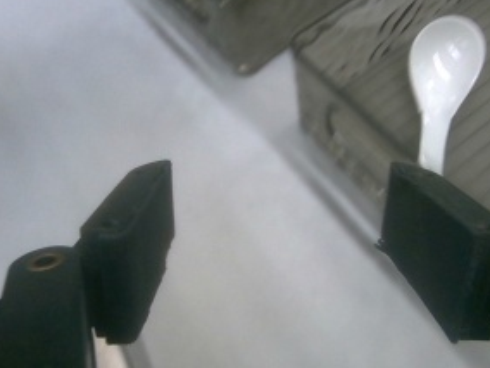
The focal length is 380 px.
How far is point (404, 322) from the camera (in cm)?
19.6
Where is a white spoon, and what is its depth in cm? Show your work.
Pixel: (449, 44)
Endpoints: (410, 79), (463, 99)
Span in pixels = sqrt((463 - 410)^2 + (99 - 79)^2) = 57 px
Physical span ≈ 3.3 cm
Depth = focal length * physical span / span in pixels = 380 * 3.3 / 57 = 22.0 cm
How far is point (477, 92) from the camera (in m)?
0.24
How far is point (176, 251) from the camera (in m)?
0.23
